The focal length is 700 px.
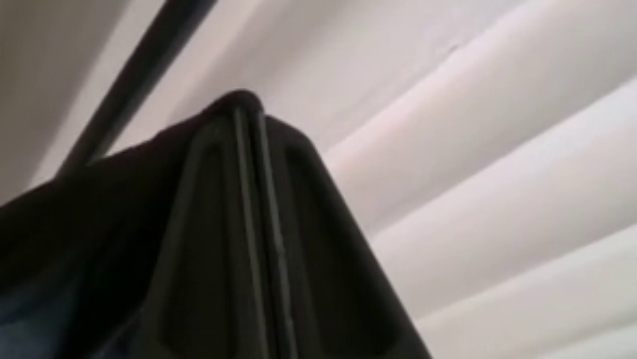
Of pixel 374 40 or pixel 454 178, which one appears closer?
pixel 374 40

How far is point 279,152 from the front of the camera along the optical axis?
0.116 m

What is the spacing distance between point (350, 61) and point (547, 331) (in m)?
0.583

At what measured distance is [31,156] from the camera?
29.82 inches

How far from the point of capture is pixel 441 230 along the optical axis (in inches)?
33.87

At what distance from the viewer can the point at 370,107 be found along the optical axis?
2.189 feet

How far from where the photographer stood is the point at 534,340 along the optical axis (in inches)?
42.29

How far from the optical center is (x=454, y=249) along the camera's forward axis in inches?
35.29

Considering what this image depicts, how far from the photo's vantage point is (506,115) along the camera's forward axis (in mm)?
688

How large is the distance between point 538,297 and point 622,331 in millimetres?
137

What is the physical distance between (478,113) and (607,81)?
0.359 feet

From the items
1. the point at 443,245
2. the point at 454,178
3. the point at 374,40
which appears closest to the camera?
the point at 374,40

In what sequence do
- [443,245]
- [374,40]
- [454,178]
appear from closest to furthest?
[374,40]
[454,178]
[443,245]

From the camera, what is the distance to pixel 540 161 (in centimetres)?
73.3

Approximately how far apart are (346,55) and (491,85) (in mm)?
132

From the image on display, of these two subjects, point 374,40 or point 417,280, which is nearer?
point 374,40

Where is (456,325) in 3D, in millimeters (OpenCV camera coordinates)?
(197, 212, 1070)

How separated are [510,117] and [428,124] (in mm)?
74

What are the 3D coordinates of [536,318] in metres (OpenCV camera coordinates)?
(0.290, 0.189, 1.014)

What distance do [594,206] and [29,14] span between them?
60.9 centimetres

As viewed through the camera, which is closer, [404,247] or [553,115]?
[553,115]

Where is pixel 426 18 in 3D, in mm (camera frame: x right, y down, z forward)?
(86, -130, 590)

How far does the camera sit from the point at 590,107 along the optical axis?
0.668m
